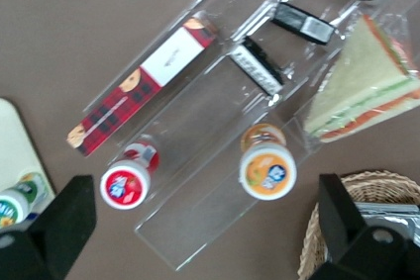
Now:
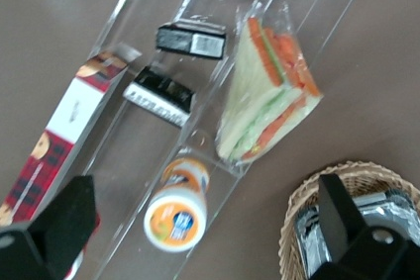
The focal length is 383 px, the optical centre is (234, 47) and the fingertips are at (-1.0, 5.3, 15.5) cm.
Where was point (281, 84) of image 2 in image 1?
[407, 74]
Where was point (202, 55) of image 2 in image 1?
[309, 37]
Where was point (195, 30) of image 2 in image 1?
[309, 13]
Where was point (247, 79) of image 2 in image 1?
[364, 64]
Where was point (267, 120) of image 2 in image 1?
[374, 104]
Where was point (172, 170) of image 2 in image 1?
[259, 131]
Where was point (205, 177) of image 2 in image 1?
[285, 144]
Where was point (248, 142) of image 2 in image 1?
[344, 120]
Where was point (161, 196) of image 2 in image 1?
[263, 147]
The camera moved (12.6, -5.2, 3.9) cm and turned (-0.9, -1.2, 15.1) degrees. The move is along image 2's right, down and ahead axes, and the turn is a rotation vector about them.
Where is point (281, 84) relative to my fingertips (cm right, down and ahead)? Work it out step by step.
Same point in image 1: (407, 74)
Lens distortion: small
With the camera's turn undone = (407, 74) rotated by (0.9, 1.2, -15.1) degrees = (417, 21)
Disparity in x = 417 - 281 = 136 px
Pixels from centre = 417 - 234 = 183 px
Depth = (focal length × move right - pixels from centre × move ahead) / disparity = (383 × 12.6 - 183 × 3.9) / 136 = (4825.8 - 713.7) / 136 = 4112.1 / 136 = 30.2 cm
Right of the camera = (x - centre x) × depth / focal length = (281 - 234) × 30.2 / 383 = 3.7 cm
Down from the camera = (y - centre y) × depth / focal length = (84 - 47) × 30.2 / 383 = 2.9 cm
From the fingertips = (right, down, depth) - fingertips = (3.7, 2.9, 30.2) - (-1.0, 5.3, 15.5) = (4.7, -2.4, 14.7) cm
Is that point where the fingertips would close? no
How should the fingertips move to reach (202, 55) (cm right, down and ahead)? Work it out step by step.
Same point in image 1: (309, 37)
Lens distortion: small
With the camera's turn undone = (309, 37) rotated by (0.9, 1.2, -15.1) degrees = (311, 11)
Disparity in x = 311 - 202 = 109 px
Pixels from centre = 311 - 234 = 77 px
Depth = (focal length × move right - pixels from centre × move ahead) / disparity = (383 × 12.6 - 77 × 3.9) / 109 = (4825.8 - 300.3) / 109 = 4525.5 / 109 = 41.5 cm
Right of the camera ≈ -3.4 cm
Down from the camera ≈ 1.0 cm
From the fingertips = (right, down, depth) - fingertips = (-3.4, 1.0, 41.5) - (-1.0, 5.3, 15.5) = (-2.4, -4.3, 26.0) cm
Is that point where the fingertips would close? no
